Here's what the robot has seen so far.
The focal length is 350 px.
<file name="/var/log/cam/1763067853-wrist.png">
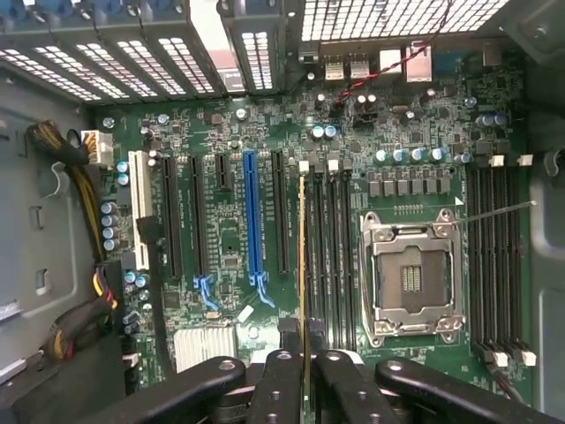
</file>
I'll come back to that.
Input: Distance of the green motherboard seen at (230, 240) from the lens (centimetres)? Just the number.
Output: 26.4
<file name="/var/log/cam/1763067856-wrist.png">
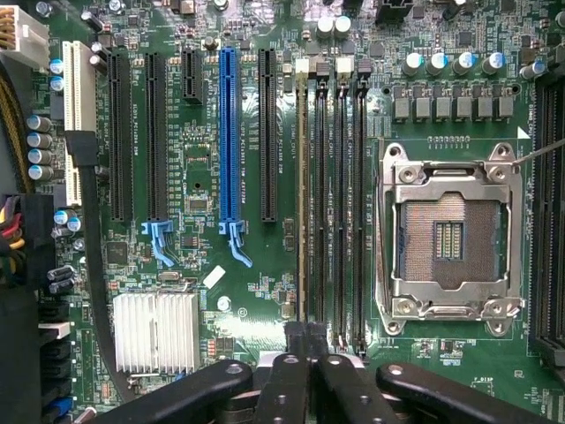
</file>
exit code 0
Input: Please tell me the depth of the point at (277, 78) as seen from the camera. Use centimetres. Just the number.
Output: 18.8
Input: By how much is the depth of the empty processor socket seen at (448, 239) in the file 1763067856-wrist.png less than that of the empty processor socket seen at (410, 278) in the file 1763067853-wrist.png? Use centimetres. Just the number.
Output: 7.8
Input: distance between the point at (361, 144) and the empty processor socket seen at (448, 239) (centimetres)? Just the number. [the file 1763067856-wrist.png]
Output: 6.8
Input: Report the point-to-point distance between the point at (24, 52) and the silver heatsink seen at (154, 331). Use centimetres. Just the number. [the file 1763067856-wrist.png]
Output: 16.0
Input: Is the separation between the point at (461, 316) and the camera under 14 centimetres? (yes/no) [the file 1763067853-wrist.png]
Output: No
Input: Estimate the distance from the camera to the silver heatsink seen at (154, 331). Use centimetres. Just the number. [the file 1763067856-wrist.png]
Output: 18.8
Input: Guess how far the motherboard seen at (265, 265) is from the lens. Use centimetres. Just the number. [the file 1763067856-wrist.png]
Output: 19.2
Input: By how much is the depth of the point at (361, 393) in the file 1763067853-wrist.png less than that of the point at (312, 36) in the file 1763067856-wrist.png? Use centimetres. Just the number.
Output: 10.0
